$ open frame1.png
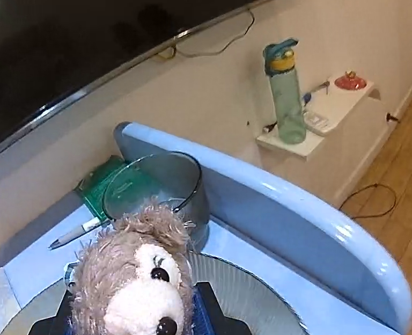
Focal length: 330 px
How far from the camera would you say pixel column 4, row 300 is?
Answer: It's about 346 mm away.
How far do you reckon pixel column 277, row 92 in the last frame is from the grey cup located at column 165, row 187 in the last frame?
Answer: Around 394 mm.
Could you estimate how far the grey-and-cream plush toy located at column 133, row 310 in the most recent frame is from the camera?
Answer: The camera is 85 mm from the grey-and-cream plush toy located at column 133, row 310 in the most recent frame.
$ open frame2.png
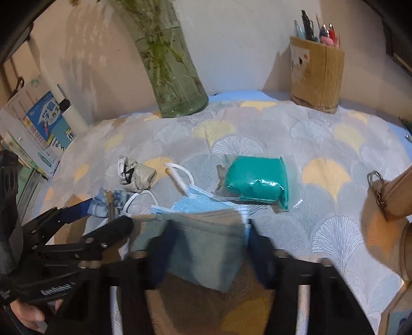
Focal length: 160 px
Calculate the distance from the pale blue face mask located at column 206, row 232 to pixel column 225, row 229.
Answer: The distance is about 15 mm.
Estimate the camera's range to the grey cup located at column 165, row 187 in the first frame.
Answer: Maybe 418 mm.
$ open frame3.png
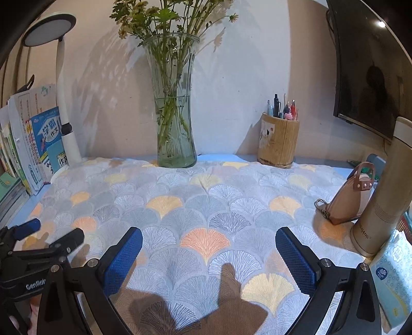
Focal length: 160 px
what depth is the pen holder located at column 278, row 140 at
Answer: Looks like 322 mm.
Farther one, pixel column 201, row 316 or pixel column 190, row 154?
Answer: Pixel column 190, row 154 is the more distant one.
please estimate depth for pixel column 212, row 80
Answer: I'd say 338 mm.
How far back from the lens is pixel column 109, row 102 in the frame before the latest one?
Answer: 332 mm.
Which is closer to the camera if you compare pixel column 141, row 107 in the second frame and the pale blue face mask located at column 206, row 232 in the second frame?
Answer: It's the pale blue face mask located at column 206, row 232 in the second frame.
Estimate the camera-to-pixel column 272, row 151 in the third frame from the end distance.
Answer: About 826 mm from the camera.
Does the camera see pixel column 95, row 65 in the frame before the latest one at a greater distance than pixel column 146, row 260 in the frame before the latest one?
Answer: Yes.
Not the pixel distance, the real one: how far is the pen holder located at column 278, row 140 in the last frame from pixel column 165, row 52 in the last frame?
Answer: That's roughly 311 mm.
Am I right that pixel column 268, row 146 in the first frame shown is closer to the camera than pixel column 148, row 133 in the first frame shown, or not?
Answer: No.
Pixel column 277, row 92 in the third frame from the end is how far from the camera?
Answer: About 695 mm.
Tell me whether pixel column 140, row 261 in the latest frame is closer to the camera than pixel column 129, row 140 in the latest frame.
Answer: Yes.
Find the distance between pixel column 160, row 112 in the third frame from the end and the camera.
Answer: Estimated at 570 mm.
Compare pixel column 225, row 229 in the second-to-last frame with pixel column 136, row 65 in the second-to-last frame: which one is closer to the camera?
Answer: Pixel column 225, row 229 in the second-to-last frame, it seems.
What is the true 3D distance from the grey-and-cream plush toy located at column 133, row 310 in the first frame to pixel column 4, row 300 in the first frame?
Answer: I get 376 mm.
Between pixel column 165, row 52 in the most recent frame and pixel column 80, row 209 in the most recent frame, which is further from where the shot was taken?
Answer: Pixel column 165, row 52 in the most recent frame is further.
